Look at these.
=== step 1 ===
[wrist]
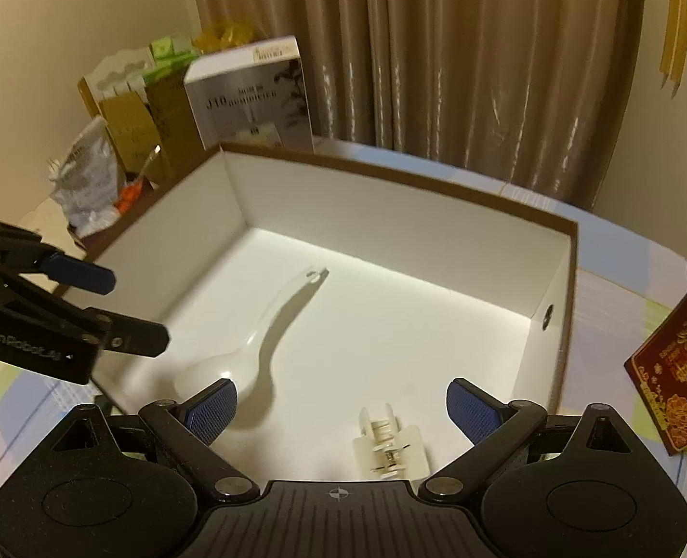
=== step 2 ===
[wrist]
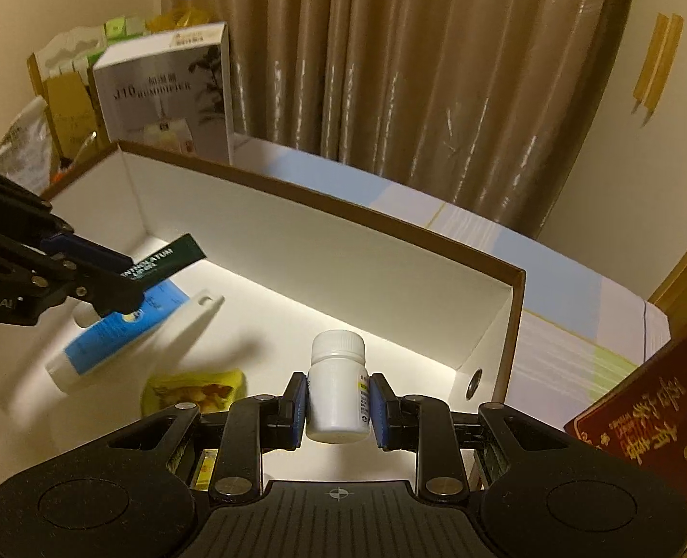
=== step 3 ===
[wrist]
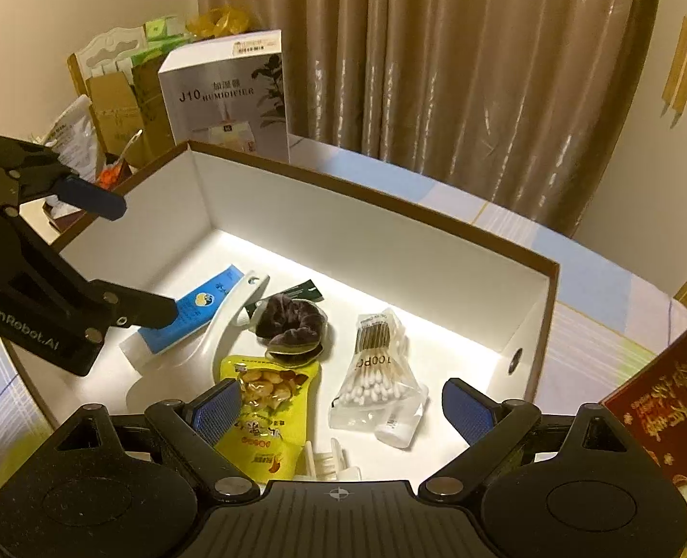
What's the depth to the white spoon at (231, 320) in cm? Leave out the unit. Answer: 29.8
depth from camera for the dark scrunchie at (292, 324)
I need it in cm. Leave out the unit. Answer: 28.2
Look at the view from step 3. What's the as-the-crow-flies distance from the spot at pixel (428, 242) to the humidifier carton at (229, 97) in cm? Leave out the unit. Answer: 26.4
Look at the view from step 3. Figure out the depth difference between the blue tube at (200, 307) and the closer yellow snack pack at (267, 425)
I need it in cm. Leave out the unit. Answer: 6.9
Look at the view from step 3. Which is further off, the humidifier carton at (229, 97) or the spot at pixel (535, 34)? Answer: spot at pixel (535, 34)
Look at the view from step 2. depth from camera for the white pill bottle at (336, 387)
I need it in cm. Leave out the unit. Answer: 12.5
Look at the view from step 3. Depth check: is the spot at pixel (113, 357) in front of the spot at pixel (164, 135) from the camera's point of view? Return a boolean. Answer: true
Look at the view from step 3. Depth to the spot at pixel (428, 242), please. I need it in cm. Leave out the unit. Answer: 25.2
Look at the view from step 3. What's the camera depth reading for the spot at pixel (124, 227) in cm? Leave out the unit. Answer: 28.5
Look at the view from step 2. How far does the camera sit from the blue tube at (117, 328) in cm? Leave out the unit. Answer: 25.0
